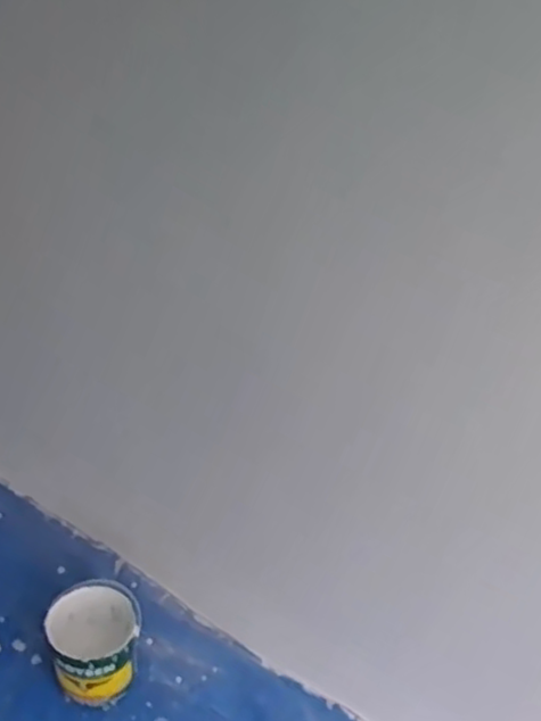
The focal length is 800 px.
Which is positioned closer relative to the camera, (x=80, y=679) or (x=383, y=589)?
(x=80, y=679)

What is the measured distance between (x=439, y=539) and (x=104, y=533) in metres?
0.851

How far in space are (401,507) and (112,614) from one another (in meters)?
0.632

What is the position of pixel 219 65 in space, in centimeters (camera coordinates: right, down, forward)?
(-10.9, -59.3, 181.6)

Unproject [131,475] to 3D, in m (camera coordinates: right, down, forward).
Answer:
(-0.346, 0.292, 1.971)

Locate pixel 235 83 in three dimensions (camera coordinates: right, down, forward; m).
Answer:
(-0.077, -0.567, 1.846)

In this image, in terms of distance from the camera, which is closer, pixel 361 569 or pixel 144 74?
pixel 361 569

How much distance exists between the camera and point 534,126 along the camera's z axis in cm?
149.2

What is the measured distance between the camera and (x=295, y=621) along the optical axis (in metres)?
1.697

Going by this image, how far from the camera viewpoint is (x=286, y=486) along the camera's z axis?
177.9 centimetres

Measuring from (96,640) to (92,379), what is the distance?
0.669 metres

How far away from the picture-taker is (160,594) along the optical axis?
168.0 centimetres

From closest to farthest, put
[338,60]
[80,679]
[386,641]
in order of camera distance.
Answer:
[80,679], [386,641], [338,60]

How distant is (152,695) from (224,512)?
1.556 feet

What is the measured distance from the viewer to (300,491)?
1.766 m

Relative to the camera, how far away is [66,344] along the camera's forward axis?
195.4 cm

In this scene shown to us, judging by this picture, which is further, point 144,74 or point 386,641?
point 144,74

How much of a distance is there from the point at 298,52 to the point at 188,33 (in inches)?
9.77

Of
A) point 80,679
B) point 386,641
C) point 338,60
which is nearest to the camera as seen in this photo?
point 80,679

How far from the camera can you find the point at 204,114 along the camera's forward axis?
1822 mm

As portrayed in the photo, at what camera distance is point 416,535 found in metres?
1.616

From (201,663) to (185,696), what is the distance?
81 mm

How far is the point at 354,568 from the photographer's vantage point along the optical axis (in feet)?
5.447
